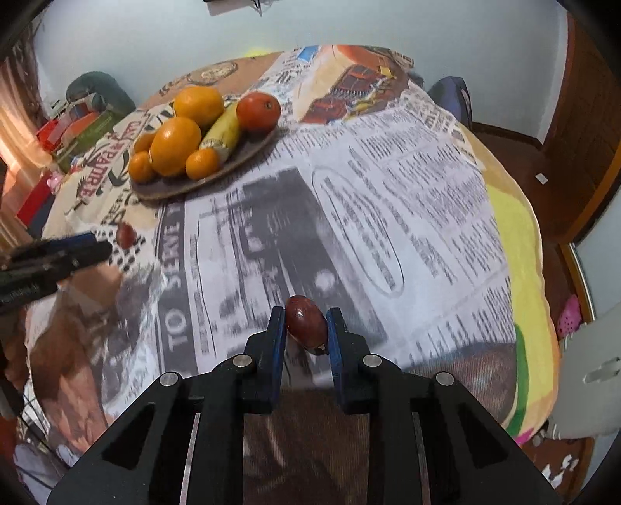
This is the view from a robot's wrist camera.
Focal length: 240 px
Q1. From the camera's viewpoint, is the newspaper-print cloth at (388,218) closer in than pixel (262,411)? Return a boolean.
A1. False

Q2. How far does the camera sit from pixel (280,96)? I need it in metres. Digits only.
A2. 0.323

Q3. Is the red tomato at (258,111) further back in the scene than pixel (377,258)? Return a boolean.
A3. True

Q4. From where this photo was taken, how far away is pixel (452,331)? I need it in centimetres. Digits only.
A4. 11.6

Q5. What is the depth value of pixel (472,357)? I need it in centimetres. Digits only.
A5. 10.5

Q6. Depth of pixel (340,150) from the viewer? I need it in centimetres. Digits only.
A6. 21.9

